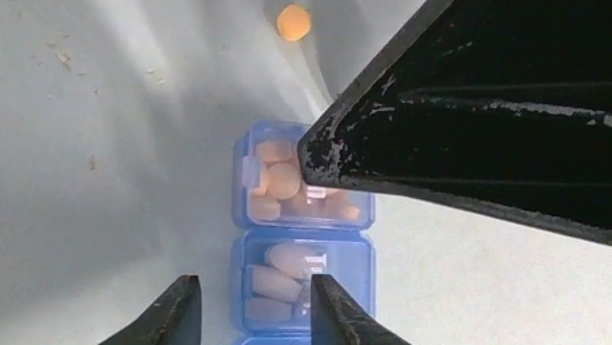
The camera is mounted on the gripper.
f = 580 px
[request] Can you tell how far pixel <162, 70> is from the camera? Reply in plain English.
[reply] Around 16.8 centimeters.
[request] Is pixel <115, 88> nearer the camera than pixel <431, 87> is?
[reply] no
[request] Pick the farther one: pixel <68, 194> or pixel <567, 189>. Reply in plain English.
[reply] The more distant is pixel <68, 194>.
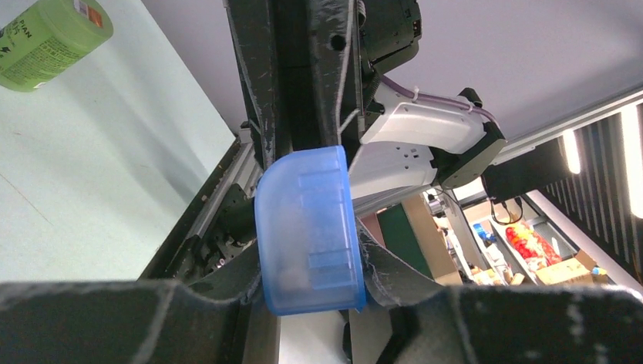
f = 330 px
[request] Can you tell how far pixel <587, 141> is from the camera? Reply in plain English.
[reply] Around 264.1 centimeters.
[request] Is pixel <64, 258> nearer the camera than pixel <415, 162> is?
[reply] yes
[request] Pick the farther one: pixel <576, 211> or pixel <112, 188>. Reply in plain English.
[reply] The more distant is pixel <576, 211>.
